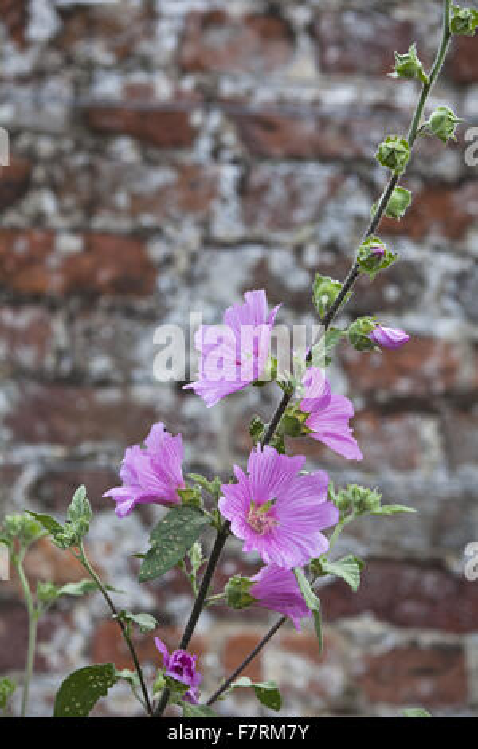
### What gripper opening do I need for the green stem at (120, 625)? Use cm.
Around 0.4 cm across.

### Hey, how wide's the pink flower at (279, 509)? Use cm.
Around 7.4 cm across.

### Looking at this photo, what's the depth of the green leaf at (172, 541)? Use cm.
83.8 cm, roughly.

